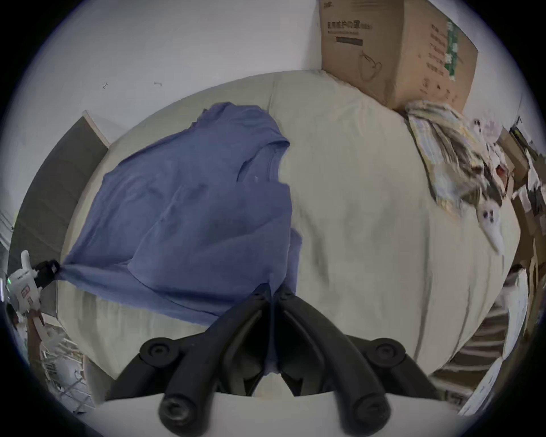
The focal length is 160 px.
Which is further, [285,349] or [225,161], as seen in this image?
[225,161]

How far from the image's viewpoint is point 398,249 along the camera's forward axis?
0.16 meters

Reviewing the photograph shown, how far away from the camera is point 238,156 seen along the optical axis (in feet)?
0.86

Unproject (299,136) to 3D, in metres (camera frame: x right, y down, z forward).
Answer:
(0.050, -0.157, 0.281)

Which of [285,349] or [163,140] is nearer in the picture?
[285,349]

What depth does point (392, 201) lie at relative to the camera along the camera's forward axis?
0.19 metres

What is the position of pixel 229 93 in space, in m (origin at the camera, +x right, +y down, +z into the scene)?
(-0.170, -0.495, 0.499)

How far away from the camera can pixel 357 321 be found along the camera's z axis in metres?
0.13

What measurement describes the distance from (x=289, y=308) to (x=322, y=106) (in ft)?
1.49

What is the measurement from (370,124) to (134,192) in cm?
55.5

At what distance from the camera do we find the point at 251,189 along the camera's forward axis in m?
0.22

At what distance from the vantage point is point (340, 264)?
0.537 feet

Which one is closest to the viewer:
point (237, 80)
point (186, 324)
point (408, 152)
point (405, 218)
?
point (186, 324)

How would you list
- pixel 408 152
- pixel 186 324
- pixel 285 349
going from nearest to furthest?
pixel 285 349 → pixel 186 324 → pixel 408 152

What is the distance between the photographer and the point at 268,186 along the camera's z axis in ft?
0.73

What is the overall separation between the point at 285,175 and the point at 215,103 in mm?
414

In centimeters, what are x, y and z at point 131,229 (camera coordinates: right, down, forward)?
(-26.2, 2.0, 22.3)

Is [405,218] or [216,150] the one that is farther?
[216,150]

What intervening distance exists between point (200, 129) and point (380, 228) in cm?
41.9

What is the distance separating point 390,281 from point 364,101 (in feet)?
1.65

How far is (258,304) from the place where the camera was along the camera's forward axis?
0.08 metres

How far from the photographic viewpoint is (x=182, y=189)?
239 millimetres

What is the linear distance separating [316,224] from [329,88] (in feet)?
1.75
